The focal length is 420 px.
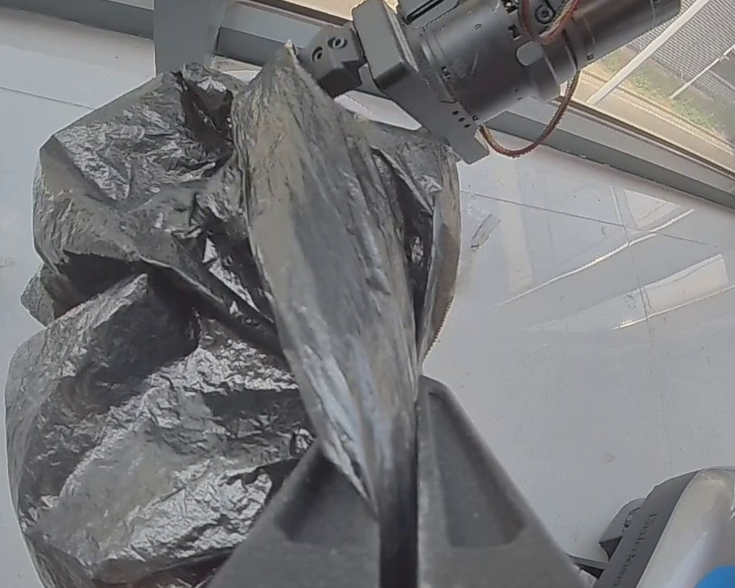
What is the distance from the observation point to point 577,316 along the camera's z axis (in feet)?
2.045

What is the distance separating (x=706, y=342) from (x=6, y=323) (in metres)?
1.093

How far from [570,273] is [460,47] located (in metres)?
0.560

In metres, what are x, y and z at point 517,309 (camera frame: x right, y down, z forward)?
(0.209, 0.028, 0.586)

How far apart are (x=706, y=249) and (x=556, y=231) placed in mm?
509

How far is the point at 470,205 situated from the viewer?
24.63 inches

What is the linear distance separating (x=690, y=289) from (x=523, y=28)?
2.807ft

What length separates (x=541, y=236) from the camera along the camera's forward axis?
0.640 meters

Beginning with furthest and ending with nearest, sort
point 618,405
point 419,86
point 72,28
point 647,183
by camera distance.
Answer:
1. point 647,183
2. point 618,405
3. point 72,28
4. point 419,86

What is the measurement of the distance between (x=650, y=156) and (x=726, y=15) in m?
0.341

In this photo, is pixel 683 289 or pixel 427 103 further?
pixel 683 289

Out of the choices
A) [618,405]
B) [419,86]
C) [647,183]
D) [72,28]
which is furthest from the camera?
[647,183]

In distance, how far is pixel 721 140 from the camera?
2.655ft

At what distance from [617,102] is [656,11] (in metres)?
0.715

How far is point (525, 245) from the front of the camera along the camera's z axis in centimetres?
62.3

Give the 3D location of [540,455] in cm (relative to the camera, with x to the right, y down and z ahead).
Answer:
(21.9, 22.0, 53.7)

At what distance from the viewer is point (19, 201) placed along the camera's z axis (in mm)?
382

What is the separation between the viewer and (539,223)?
64.7 centimetres

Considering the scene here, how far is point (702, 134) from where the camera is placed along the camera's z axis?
79.4cm

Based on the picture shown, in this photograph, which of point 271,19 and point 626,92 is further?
point 626,92

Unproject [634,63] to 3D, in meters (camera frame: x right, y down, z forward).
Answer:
(0.495, -0.392, 0.605)

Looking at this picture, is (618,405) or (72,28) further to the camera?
(618,405)

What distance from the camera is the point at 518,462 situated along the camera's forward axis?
1.721 ft
